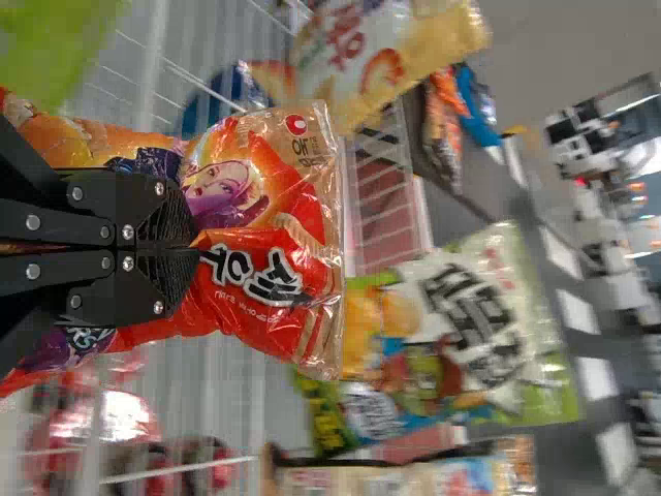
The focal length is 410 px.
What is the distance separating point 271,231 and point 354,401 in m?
0.205

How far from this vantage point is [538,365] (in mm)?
318

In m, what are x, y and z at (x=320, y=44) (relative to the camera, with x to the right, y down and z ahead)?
(-0.016, -0.222, 0.446)

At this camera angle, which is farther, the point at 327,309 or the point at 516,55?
the point at 516,55

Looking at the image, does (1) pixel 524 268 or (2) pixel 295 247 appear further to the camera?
(1) pixel 524 268

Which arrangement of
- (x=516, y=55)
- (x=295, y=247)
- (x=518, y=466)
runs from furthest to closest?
(x=516, y=55)
(x=518, y=466)
(x=295, y=247)

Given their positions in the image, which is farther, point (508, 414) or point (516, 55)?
point (516, 55)

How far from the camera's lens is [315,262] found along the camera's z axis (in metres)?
0.196

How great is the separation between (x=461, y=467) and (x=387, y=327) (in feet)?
0.381

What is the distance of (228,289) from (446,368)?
21.1cm

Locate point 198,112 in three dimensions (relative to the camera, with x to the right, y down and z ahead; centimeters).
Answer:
(-17.1, -16.8, 51.0)

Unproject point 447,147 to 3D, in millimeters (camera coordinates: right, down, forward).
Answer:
(339, -297, 1226)

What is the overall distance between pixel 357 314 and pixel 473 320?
0.096 metres

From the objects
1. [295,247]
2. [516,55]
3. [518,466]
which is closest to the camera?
[295,247]

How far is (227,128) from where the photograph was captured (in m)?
0.216

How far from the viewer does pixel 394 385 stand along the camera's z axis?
333 mm

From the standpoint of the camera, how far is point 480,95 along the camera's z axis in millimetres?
1671

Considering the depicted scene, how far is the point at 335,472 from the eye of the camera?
29.9 cm

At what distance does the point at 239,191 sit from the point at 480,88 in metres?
1.747

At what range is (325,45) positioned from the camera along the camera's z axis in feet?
1.432

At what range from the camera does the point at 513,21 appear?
1596 mm

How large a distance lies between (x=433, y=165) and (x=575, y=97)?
1.304 metres

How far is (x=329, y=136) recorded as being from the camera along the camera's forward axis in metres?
0.223
